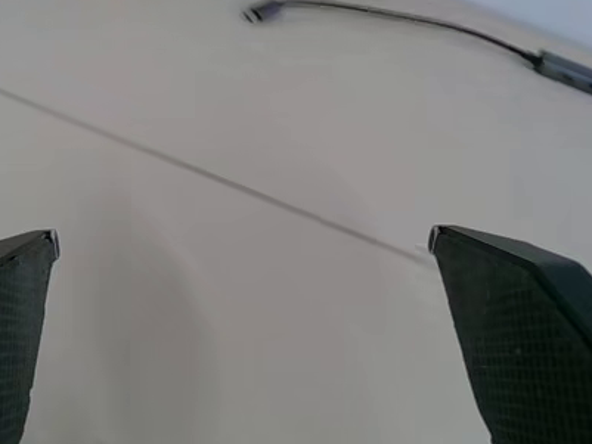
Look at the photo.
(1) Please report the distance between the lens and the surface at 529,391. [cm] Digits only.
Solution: 7.7
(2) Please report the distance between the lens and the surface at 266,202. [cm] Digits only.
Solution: 22.2
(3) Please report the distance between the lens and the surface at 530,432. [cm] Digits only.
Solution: 7.7
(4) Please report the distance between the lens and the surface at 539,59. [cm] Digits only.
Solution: 47.2
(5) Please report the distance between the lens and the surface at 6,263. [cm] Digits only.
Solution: 7.6
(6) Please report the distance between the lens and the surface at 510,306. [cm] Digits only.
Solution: 8.2
